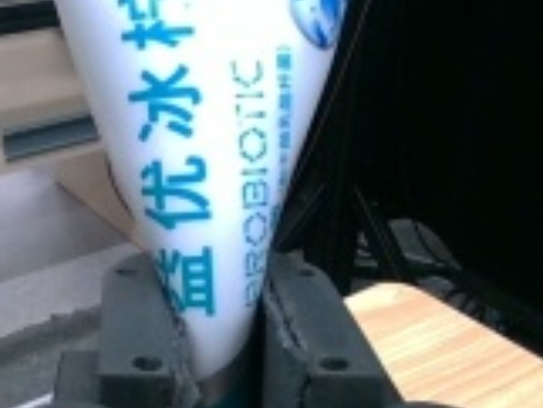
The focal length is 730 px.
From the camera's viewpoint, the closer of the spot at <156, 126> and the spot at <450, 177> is the spot at <156, 126>.
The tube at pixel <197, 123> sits 8.3 centimeters from the camera.
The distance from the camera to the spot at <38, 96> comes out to 138.6 centimeters.
